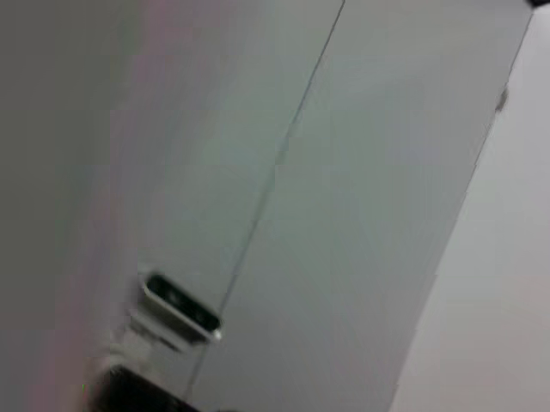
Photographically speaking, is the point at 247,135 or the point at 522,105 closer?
the point at 247,135

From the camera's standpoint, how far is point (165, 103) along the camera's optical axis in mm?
721

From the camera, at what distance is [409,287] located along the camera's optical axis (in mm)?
907

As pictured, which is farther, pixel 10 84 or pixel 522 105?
pixel 522 105

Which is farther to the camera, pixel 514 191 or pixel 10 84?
pixel 514 191

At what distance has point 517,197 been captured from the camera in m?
0.875

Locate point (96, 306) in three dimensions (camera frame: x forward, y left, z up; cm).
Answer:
(70.6, 24.8, -13.4)

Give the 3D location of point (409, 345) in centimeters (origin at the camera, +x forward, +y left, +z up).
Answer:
(91.5, -22.5, -24.2)

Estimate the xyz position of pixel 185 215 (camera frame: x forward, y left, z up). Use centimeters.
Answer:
(74.4, 13.7, -1.2)

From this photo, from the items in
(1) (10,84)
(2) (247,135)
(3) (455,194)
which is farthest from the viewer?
(3) (455,194)

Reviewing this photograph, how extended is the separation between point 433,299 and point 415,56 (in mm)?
420

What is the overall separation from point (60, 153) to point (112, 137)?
2.63 inches

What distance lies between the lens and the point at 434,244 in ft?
3.023

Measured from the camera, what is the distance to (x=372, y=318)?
88.2 cm

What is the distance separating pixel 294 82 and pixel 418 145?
0.826 ft

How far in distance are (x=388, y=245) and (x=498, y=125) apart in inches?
12.63

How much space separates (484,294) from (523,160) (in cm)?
24.5

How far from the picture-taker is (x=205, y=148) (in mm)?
748

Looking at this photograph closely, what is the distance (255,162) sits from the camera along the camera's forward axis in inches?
30.68

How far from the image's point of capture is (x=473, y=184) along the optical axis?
37.76 inches

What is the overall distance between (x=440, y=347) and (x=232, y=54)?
0.574m

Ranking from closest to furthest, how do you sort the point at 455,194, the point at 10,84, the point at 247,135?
the point at 10,84 < the point at 247,135 < the point at 455,194

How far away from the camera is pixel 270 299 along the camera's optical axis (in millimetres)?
806
